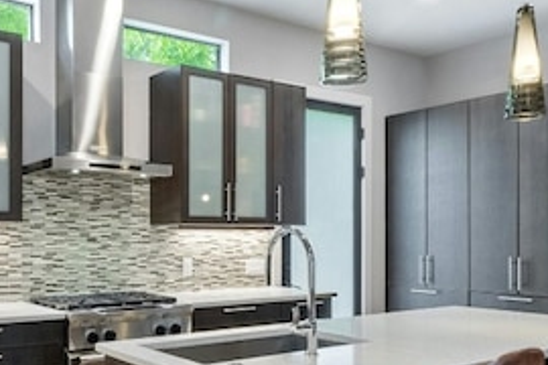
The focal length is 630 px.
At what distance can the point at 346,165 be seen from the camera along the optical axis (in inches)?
237

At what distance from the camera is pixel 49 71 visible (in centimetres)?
400

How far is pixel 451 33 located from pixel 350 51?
13.0 ft

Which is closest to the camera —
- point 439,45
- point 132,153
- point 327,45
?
point 327,45

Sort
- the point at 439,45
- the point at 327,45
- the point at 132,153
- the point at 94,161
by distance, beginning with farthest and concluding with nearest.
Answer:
the point at 439,45 > the point at 132,153 > the point at 94,161 > the point at 327,45

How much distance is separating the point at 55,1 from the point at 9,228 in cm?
150

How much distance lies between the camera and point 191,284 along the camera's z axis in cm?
460

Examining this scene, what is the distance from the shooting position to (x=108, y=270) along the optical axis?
4108mm

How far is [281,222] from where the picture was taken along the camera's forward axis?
4.79m

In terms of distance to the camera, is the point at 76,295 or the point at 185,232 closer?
the point at 76,295

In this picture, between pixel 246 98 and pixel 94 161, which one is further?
pixel 246 98

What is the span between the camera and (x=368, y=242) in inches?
237

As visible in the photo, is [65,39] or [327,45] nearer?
[327,45]

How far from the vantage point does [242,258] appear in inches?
195

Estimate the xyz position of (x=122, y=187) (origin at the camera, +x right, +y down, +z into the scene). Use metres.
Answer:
(-1.05, 0.04, 4.26)

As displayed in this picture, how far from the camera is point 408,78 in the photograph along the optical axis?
6.59 meters

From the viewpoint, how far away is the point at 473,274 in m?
5.38

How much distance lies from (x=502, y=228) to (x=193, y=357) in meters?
3.60

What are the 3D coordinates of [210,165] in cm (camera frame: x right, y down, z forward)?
(-46, -11, 439)

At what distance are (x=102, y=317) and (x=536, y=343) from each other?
2.08 m

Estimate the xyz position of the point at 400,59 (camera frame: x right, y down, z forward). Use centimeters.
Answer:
(117, -114, 653)

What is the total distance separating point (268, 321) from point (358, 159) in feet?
7.48

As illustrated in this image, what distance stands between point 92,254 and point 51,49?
1.34 m
